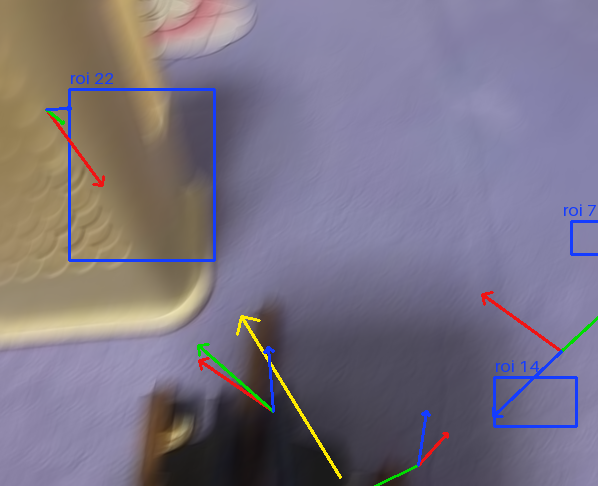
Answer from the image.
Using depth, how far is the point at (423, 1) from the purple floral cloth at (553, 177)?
15.6 centimeters
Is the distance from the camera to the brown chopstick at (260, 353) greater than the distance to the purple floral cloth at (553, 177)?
No
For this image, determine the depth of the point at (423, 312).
14.3 centimeters
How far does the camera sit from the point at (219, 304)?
14.8 centimeters
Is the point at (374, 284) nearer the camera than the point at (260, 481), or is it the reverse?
The point at (260, 481)
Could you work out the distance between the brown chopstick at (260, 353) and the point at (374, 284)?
4.3 centimeters
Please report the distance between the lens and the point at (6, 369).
13.5 centimeters
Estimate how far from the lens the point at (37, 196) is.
9.2 centimeters
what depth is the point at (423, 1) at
26.4 centimeters
